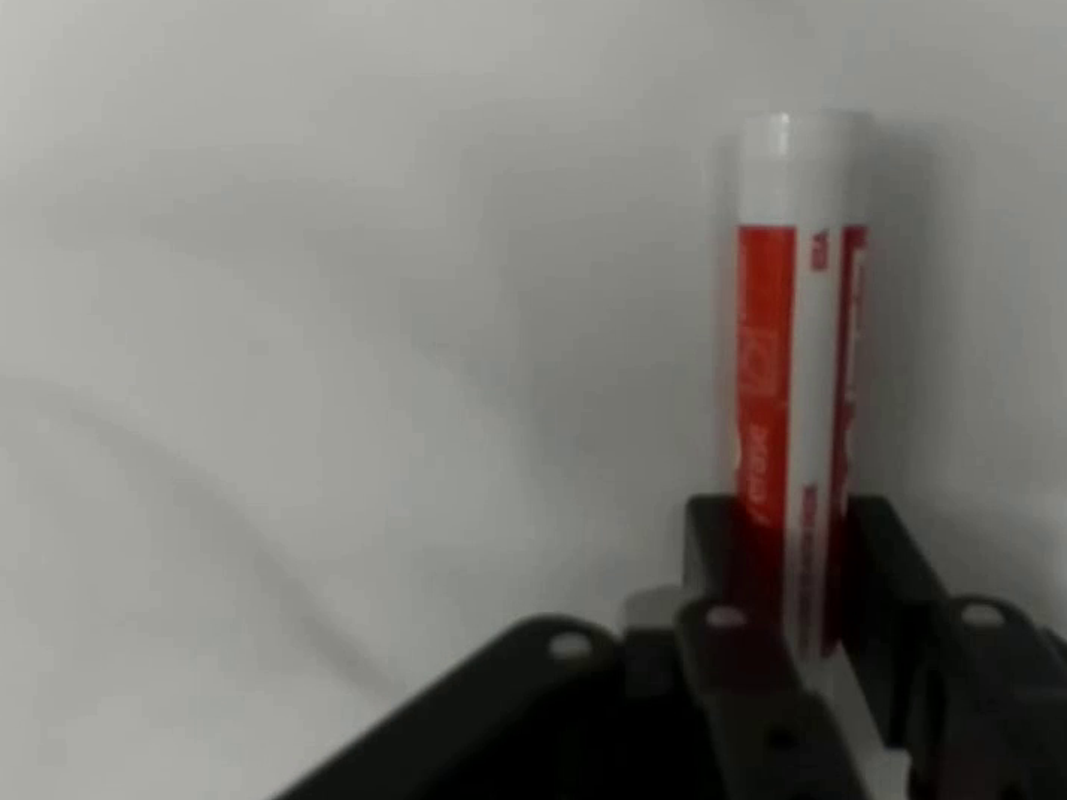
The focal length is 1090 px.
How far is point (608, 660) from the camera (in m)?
0.118
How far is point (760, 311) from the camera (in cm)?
14.9
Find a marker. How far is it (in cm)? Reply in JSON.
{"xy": [800, 215], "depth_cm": 14.4}
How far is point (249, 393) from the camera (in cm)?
16.9
